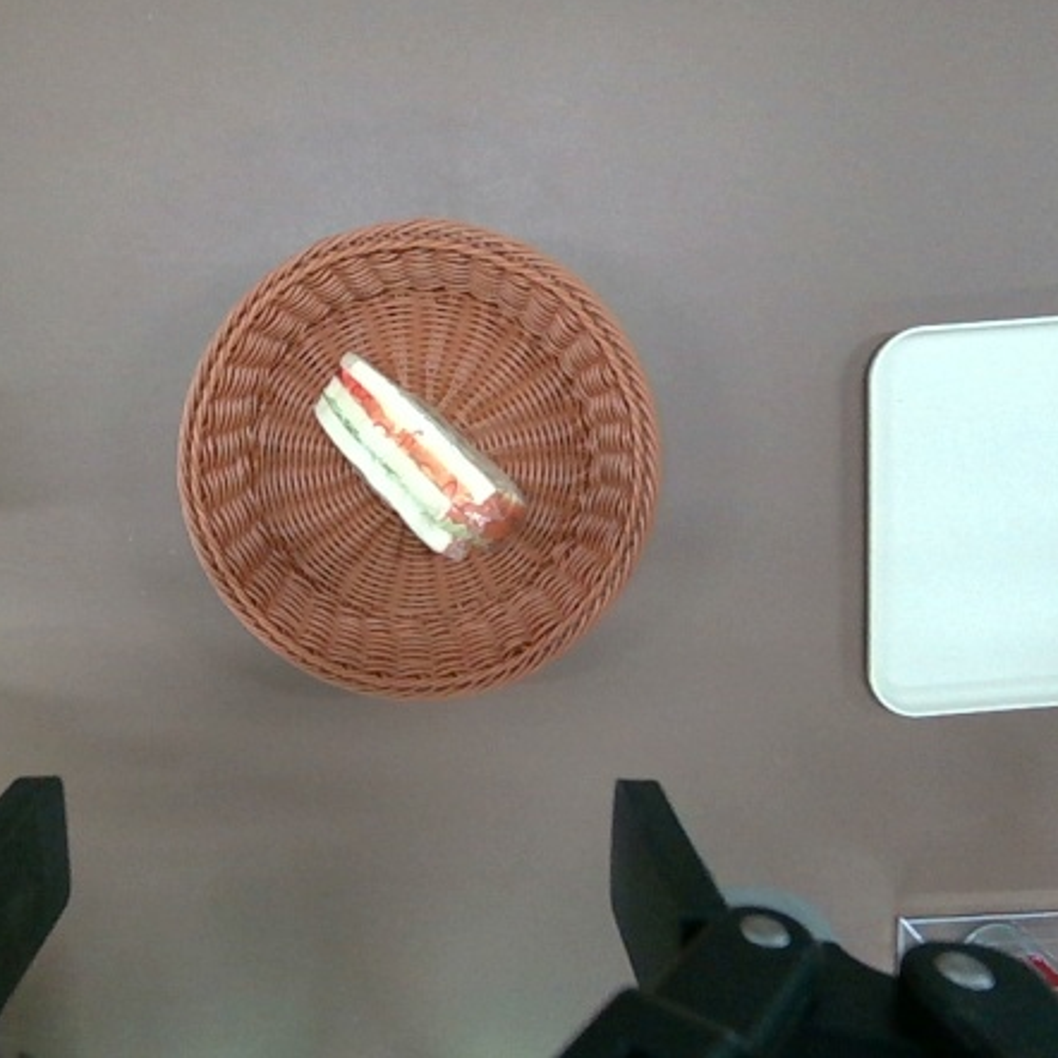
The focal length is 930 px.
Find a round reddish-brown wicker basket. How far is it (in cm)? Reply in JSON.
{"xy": [578, 362], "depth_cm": 57.9}
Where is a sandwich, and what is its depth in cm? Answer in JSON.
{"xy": [415, 453], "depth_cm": 52.0}
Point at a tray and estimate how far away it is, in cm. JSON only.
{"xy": [1018, 508], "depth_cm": 61.9}
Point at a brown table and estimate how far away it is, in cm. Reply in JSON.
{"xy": [360, 128], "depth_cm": 58.7}
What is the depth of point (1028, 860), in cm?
65.9
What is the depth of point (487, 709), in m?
0.646
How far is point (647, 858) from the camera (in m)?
0.123
